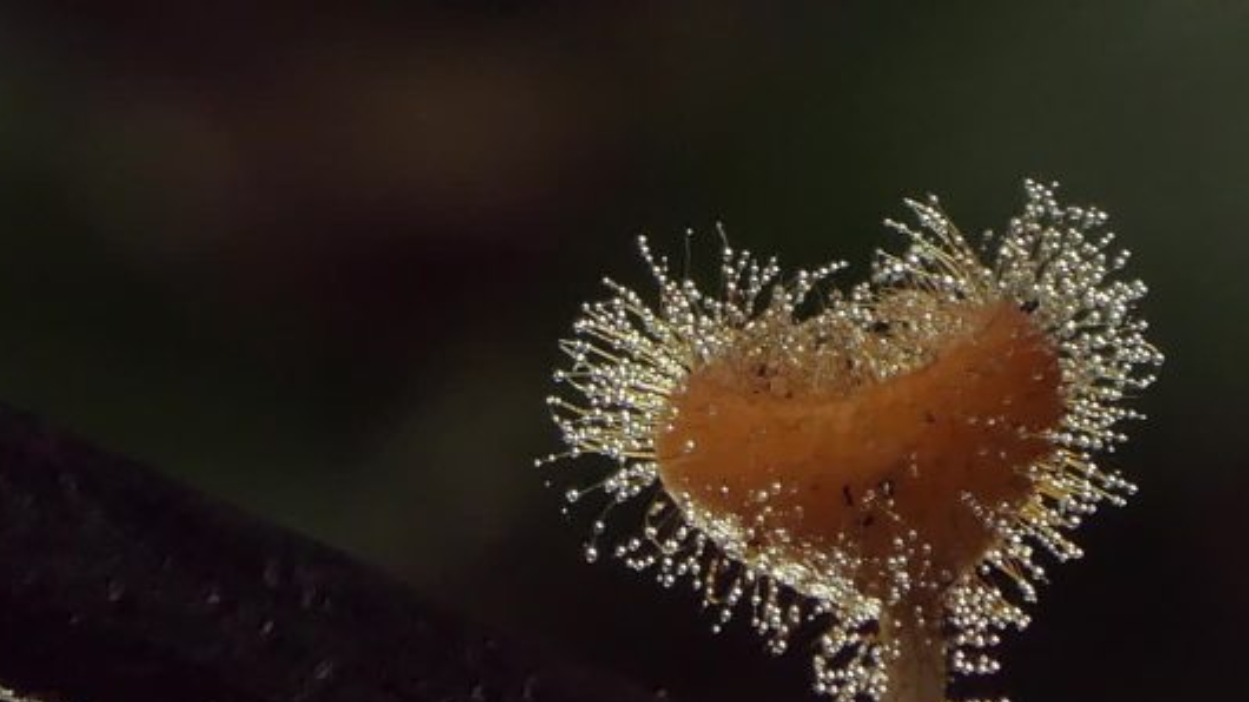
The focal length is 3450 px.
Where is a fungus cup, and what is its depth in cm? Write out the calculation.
Position in the image: (873, 455)
Endpoints: (590, 550), (1155, 366)
Size in pixels = √((1155 - 590)² + (550 - 366)²) = 594 px
True size ≈ 1.7 cm
Depth = focal length × true size / size in pixels = 3450 × 1.7 / 594 = 9.9 cm
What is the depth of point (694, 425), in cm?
9.9
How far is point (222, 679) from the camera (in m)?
0.09
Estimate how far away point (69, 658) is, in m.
0.09
